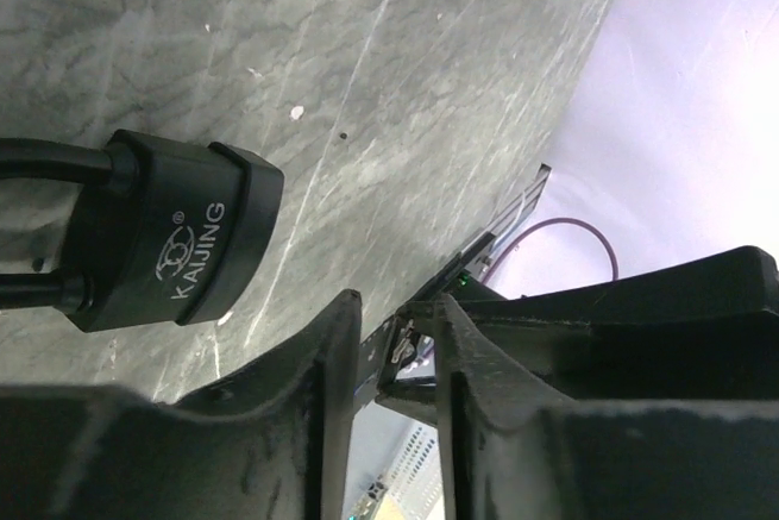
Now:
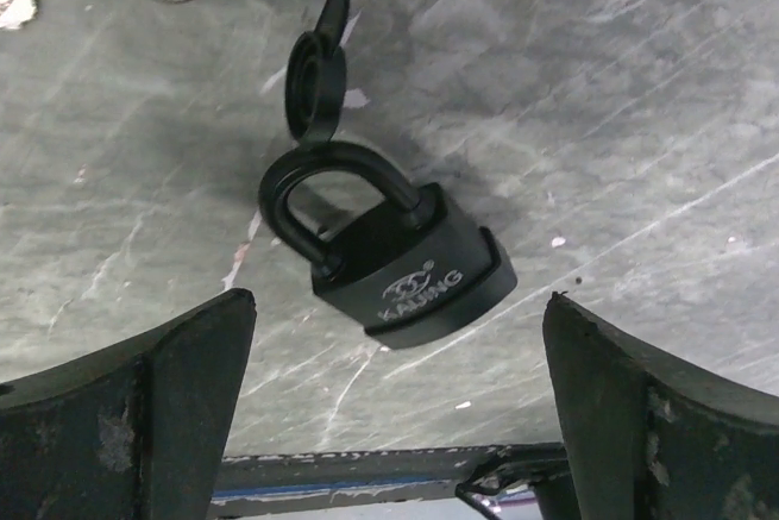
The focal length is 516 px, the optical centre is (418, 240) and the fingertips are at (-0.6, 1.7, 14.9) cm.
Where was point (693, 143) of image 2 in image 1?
out of view
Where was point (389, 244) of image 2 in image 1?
[118, 227]
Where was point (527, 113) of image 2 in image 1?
out of view
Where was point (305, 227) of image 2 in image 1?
[10, 275]
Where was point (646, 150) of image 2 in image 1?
out of view
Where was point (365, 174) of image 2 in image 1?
[15, 171]
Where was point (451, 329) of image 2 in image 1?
[255, 259]
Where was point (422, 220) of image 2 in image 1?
[131, 180]
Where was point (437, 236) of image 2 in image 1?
[160, 184]
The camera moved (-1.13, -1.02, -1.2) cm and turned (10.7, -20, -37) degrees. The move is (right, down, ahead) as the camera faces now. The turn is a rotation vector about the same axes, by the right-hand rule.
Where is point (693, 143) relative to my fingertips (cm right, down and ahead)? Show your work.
In image 1: out of view, so can't triangulate
Depth ≈ 18.3 cm
Right of the camera ≈ 9.9 cm
Down from the camera ≈ -3.5 cm
Offset = (right, down, depth) - fingertips = (9.9, -3.5, 18.3) - (-0.6, 1.7, 14.9) = (10.5, -5.2, 3.4) cm
Between the fingers? no
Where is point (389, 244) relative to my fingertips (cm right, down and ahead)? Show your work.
In image 1: (118, 227)
Lens distortion: small
Without the rotation = (118, 227) rotated by (-10.7, 20, 37) degrees = (347, 210)
Shift in x = 347 - 389 = -42 px
Pixels from centre = 347 - 418 = -71 px
Depth = (focal length * move right - pixels from centre * move ahead) / shift = (516 * (-1.13) - (-71) * (-1.2)) / (-42) = (-583.08 - 85.2) / (-42) = -668.28 / (-42) = 15.9 cm
Right of the camera = (x - centre x) * depth / focal length = (389 - 418) * 15.9 / 516 = -0.9 cm
Down from the camera = (y - centre y) * depth / focal length = (244 - 240) * 15.9 / 516 = 0.1 cm
Offset = (right, down, depth) - fingertips = (-0.9, 0.1, 15.9) - (-0.6, 1.7, 14.9) = (-0.3, -1.6, 1.0) cm
Between the fingers? no
